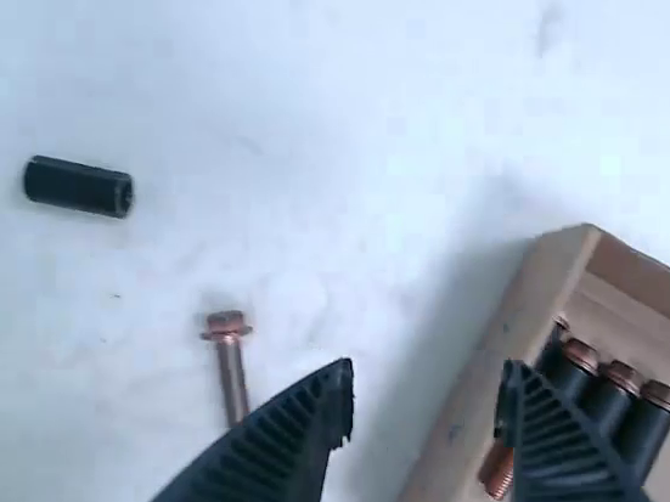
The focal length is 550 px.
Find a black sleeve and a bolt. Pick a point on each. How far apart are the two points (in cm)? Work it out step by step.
Black sleeve: pixel (78, 187), depth ~ 20.1 cm
Bolt: pixel (226, 366), depth ~ 21.3 cm
Offset across the image ~ 8.4 cm
Depth offset = 21.3 - 20.1 = 1.2 cm
Total distance = sqrt(offset across the image**2 + depth offset**2) = sqrt(8.4**2 + 1.2**2) = 8.5 cm
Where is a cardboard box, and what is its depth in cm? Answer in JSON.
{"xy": [460, 426], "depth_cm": 20.3}
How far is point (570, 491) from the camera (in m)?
0.086
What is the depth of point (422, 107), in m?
0.230
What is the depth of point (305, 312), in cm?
22.5
